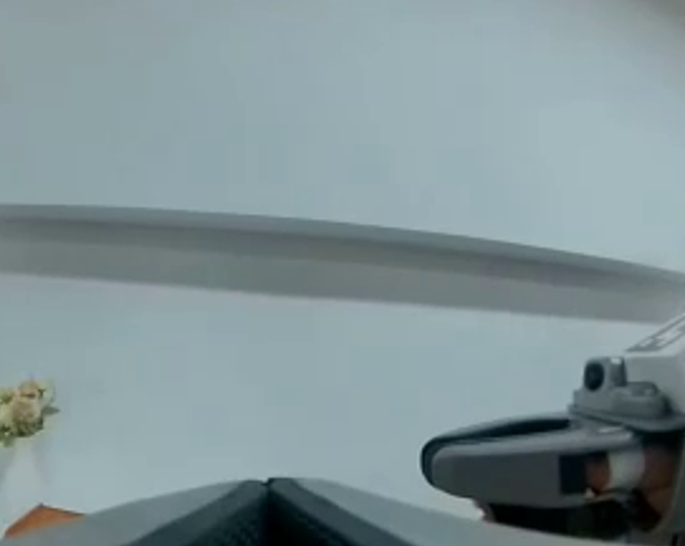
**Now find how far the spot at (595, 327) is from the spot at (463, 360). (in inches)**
About 20.2 inches

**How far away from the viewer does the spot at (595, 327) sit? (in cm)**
About 117.1 centimetres

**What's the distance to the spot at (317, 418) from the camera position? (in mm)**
About 927 millimetres

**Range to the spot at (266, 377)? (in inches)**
About 36.0 inches

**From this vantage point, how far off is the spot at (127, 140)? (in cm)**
About 77.1 centimetres

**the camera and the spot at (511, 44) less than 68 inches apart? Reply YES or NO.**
YES

